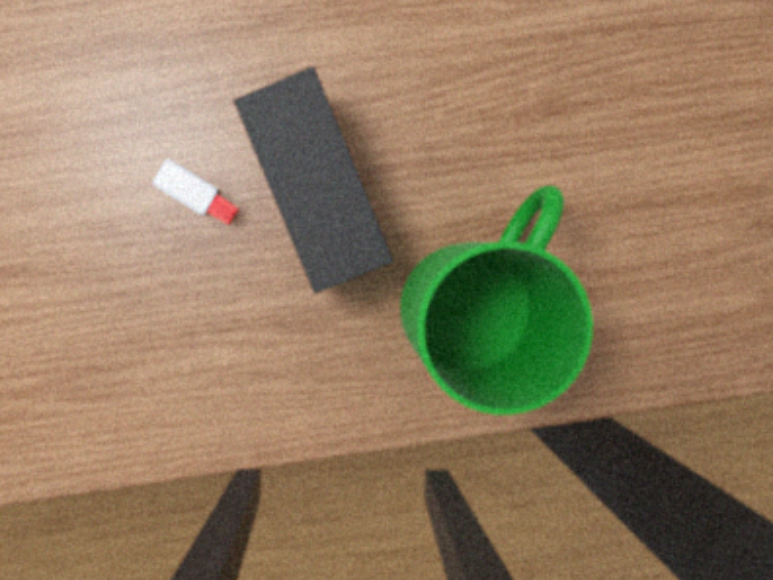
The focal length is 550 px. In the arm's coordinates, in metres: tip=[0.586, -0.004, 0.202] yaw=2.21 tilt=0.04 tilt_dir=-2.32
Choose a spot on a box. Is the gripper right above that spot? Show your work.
Box: pixel (313, 180)
Going straight down, the gripper lands at: (345, 339)
Gap right in the image ~ -0.016 m
Gap up in the image ~ 0.092 m
Image right, in the arm's axes = (cos(yaw), sin(yaw)) = (cos(2.21), sin(2.21)) = (-0.597, 0.803)
Image up, in the arm's axes = (-sin(yaw), cos(yaw)) = (-0.803, -0.597)
Move = gap right * image right + gap up * image up = -0.016 * (-0.597, 0.803) + 0.092 * (-0.803, -0.597) = (-0.064, -0.068) m
Target = tip + move = (0.586, -0.004) + (-0.064, -0.068) = (0.522, -0.072) m
Length of the move = sqrt((-0.064)**2 + (-0.068)**2) = 0.093 m
Lined up (within 0.02 m)? 0.093 >= 0.02, so no
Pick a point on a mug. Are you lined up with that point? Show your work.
Mug: pixel (500, 315)
Going straight down, the gripper lands at: (345, 339)
Gap right in the image ~ 0.096 m
Gap up in the image ~ 0.016 m
Image right, in the arm's axes = (cos(yaw), sin(yaw)) = (cos(2.21), sin(2.21)) = (-0.597, 0.803)
Image up, in the arm's axes = (-sin(yaw), cos(yaw)) = (-0.803, -0.597)
Move = gap right * image right + gap up * image up = 0.096 * (-0.597, 0.803) + 0.016 * (-0.803, -0.597) = (-0.070, 0.068) m
Target = tip + move = (0.586, -0.004) + (-0.070, 0.068) = (0.516, 0.064) m
Length of the move = sqrt((-0.070)**2 + 0.068**2) = 0.098 m
Lined up (within 0.02 m)? 0.098 >= 0.02, so no
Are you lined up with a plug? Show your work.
Plug: pixel (194, 192)
Going straight down, the gripper lands at: (345, 339)
Gap right in the image ~ -0.088 m
Gap up in the image ~ 0.089 m
Image right, in the arm's axes = (cos(yaw), sin(yaw)) = (cos(2.21), sin(2.21)) = (-0.597, 0.803)
Image up, in the arm's axes = (-sin(yaw), cos(yaw)) = (-0.803, -0.597)
Move = gap right * image right + gap up * image up = -0.088 * (-0.597, 0.803) + 0.089 * (-0.803, -0.597) = (-0.019, -0.124) m
Target = tip + move = (0.586, -0.004) + (-0.019, -0.124) = (0.567, -0.128) m
Length of the move = sqrt((-0.019)**2 + (-0.124)**2) = 0.125 m
Lined up (within 0.02 m)? 0.125 >= 0.02, so no
